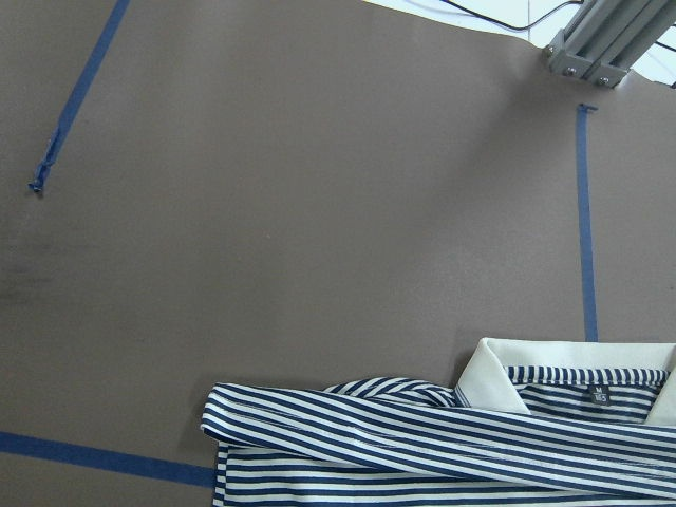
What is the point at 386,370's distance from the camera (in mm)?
320

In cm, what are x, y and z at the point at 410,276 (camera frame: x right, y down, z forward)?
(5.1, 1.4, 34.8)

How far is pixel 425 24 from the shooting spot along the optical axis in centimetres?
44.6

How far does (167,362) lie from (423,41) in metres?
0.34

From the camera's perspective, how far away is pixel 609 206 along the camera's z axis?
1.323 ft

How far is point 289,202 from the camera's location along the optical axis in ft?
1.16

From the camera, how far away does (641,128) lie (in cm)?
44.4

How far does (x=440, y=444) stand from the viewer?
0.977ft

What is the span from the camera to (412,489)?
29.0 centimetres

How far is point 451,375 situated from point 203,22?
0.34 meters

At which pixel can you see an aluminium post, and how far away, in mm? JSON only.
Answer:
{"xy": [602, 43], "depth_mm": 412}

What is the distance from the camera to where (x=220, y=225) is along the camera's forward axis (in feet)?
1.11

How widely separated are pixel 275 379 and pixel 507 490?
156 mm

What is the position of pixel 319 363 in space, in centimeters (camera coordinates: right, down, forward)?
(-1.2, 6.9, 31.4)

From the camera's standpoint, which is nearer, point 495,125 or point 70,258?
point 70,258

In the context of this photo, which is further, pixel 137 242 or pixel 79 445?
pixel 137 242

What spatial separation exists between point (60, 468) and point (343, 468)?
157mm

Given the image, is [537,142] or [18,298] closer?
[18,298]
